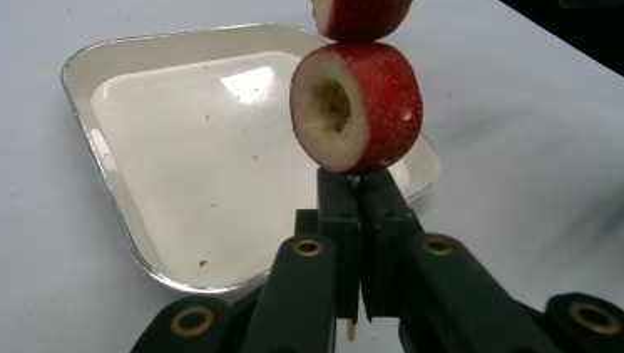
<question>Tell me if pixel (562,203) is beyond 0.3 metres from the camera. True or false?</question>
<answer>False.</answer>
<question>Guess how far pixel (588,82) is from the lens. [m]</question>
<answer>0.345 metres.</answer>
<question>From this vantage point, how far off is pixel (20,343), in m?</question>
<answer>0.113 metres.</answer>
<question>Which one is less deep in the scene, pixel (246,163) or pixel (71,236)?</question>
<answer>Pixel (71,236).</answer>
